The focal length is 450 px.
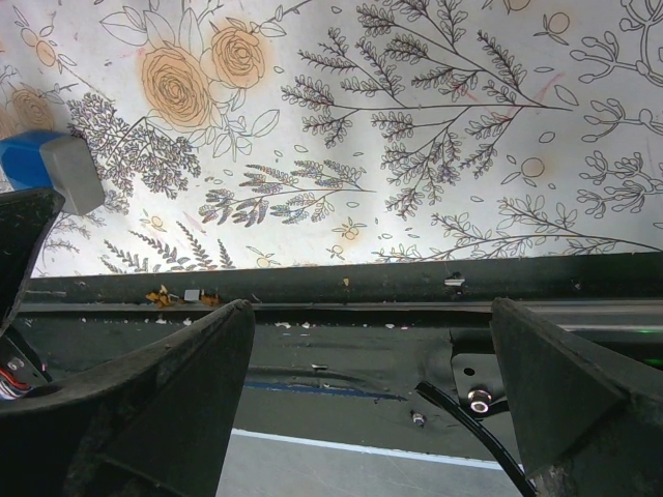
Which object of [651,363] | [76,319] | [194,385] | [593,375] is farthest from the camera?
[76,319]

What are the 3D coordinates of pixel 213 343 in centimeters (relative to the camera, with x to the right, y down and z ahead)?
(-2.9, 2.4, 11.6)

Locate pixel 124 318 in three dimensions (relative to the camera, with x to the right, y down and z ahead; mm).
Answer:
(-162, 55, 368)

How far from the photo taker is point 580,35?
15.0cm

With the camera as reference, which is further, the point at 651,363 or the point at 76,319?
the point at 76,319

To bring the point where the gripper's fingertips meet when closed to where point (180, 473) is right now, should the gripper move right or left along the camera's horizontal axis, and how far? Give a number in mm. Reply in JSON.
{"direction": "left", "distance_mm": 46}

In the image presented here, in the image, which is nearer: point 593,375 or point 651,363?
point 593,375

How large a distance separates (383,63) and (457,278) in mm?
122

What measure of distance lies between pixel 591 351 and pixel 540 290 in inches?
5.93

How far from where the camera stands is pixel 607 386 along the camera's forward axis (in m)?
0.072

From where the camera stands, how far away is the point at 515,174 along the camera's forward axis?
18.5 cm

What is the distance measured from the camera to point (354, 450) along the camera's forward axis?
0.344 metres

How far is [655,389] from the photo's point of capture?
66 millimetres

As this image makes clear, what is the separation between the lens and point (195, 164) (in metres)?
0.250

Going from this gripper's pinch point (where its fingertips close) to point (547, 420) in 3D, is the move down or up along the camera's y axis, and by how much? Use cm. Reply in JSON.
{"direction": "down", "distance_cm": 1.9}

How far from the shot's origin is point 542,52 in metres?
0.157

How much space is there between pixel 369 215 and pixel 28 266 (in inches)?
6.97

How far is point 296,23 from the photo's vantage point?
7.37 inches

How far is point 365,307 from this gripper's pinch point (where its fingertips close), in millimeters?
131

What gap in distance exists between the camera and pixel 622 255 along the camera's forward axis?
0.199 m

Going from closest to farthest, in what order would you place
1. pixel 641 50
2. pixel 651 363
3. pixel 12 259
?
pixel 641 50 < pixel 651 363 < pixel 12 259

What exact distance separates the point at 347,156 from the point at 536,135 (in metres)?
0.084

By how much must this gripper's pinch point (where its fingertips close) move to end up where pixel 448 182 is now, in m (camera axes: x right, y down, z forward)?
(0.039, -0.050, 0.051)

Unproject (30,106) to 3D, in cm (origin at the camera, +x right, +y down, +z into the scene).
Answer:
(-17.2, -8.2, 27.3)

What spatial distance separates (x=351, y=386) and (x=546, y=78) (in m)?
0.223

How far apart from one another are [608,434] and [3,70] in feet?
1.072
